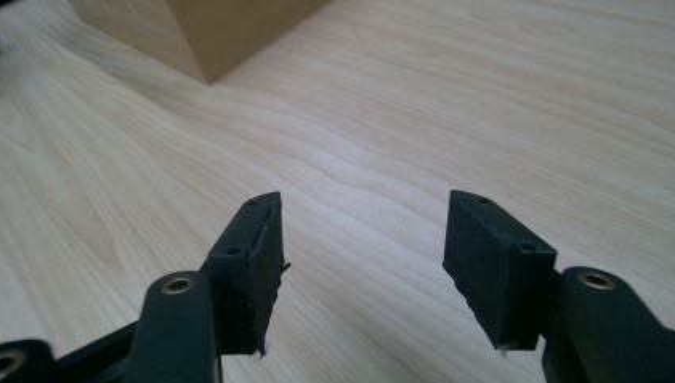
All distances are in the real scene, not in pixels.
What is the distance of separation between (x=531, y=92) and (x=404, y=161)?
9.5 centimetres

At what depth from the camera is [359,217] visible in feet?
0.58

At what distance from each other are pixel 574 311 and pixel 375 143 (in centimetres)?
15.4

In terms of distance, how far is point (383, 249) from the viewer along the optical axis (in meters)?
0.16

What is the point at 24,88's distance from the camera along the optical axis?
300mm

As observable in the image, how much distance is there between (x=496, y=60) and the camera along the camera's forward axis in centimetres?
23.6

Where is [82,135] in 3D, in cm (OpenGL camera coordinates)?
(-18.3, 4.0, -24.8)

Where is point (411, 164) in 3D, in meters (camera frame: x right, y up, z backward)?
(0.040, 0.015, -0.191)

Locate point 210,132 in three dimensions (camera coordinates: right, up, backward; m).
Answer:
(-0.084, 0.039, -0.231)

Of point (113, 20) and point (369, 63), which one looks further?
point (113, 20)

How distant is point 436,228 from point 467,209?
82 mm

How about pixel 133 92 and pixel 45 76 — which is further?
pixel 45 76

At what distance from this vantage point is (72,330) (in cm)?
16.0

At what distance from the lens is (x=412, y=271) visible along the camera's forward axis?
15.5 cm

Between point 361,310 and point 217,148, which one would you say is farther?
point 217,148

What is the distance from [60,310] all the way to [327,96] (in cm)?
19.0

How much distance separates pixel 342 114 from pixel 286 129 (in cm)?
3.7

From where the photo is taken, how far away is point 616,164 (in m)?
0.17

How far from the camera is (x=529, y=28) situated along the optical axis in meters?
0.25

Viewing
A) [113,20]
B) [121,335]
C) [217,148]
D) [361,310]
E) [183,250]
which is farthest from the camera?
[113,20]

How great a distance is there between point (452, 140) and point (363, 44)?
12.0cm

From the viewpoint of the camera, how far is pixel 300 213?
182 mm

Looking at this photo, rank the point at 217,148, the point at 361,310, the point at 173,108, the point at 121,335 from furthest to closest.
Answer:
the point at 173,108 > the point at 217,148 > the point at 361,310 > the point at 121,335
